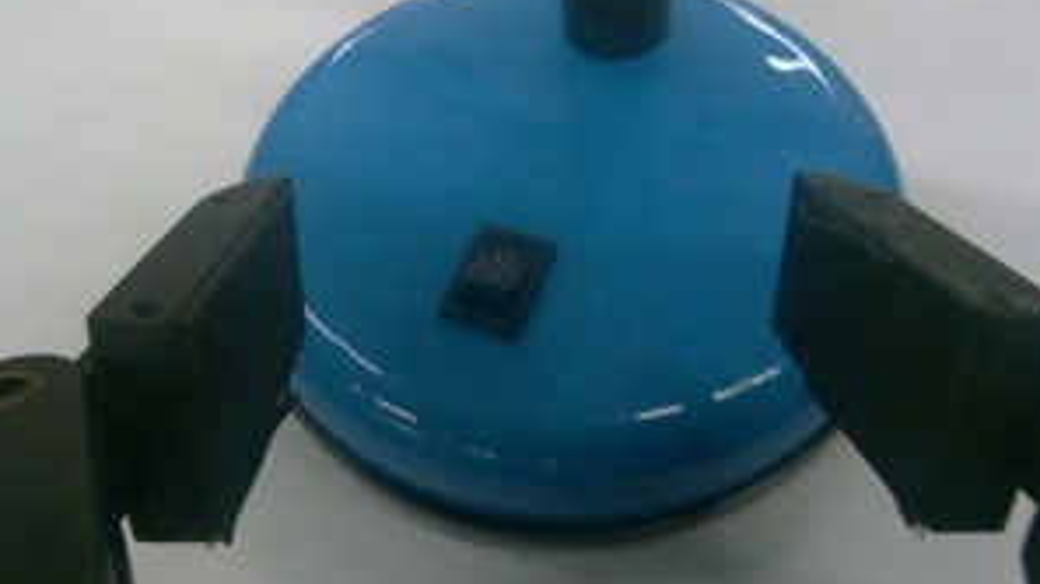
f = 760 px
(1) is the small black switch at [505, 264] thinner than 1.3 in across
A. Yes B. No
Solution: A. Yes
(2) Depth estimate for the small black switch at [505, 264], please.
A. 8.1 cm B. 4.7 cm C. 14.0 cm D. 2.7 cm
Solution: C. 14.0 cm
